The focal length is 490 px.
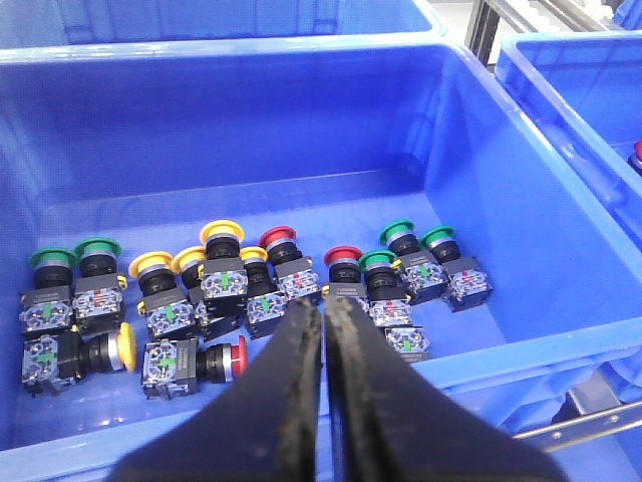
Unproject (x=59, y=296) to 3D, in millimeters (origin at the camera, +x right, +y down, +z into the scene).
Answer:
(-206, 60, 393)

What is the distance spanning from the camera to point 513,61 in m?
0.469

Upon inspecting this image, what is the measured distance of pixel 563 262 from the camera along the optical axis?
36.1 cm

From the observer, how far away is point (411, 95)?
50.9 centimetres

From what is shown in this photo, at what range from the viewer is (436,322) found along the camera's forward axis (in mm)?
450

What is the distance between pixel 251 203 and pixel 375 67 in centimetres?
18.6

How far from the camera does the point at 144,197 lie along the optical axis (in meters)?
0.511

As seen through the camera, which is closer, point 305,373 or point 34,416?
point 305,373

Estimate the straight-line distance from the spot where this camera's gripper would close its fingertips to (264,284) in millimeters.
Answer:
317

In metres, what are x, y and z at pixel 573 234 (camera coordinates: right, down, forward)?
(0.176, 0.010, 0.349)

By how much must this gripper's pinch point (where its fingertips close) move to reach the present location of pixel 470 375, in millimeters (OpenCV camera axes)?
(75, 45, 134)

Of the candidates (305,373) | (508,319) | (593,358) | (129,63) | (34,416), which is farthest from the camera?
(508,319)

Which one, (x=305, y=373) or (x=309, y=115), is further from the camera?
(x=309, y=115)

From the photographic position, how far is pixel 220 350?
0.382m

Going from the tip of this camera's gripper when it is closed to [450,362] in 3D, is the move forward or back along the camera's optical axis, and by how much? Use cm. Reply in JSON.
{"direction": "forward", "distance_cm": 13.7}

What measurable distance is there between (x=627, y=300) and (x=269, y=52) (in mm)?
328

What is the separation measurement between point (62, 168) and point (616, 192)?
470 millimetres

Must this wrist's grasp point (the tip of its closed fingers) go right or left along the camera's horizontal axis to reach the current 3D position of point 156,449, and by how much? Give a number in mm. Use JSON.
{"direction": "left", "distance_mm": 18}

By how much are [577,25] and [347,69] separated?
636 millimetres

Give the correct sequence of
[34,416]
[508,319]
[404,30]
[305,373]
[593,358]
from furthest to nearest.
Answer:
[404,30] > [508,319] > [34,416] > [593,358] > [305,373]

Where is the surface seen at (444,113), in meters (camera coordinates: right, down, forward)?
(0.124, -0.106, 0.497)

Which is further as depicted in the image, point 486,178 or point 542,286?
point 486,178

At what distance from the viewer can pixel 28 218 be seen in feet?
1.461

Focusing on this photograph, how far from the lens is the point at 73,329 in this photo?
0.381 m

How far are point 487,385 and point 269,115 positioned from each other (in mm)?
318

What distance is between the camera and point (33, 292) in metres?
0.392

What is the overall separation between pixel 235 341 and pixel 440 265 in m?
0.201
